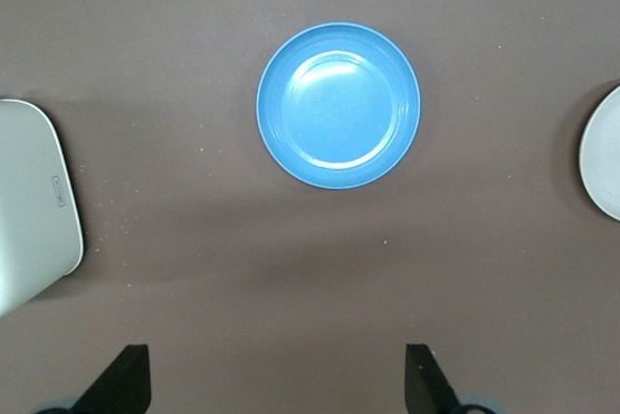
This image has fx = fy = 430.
- Is the blue plate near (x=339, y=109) leftward or rightward of the gripper?
- right
- Estimate how much forward motion is left before the fingertips draw level with the blue plate.
- 38.5 centimetres
- What about the white toaster, within 80 centimetres of the jaw tips? Return a boolean.
- true
- how far up or down should you move the gripper, in its own frame, to line up on the blue plate?
- 12.8 centimetres up
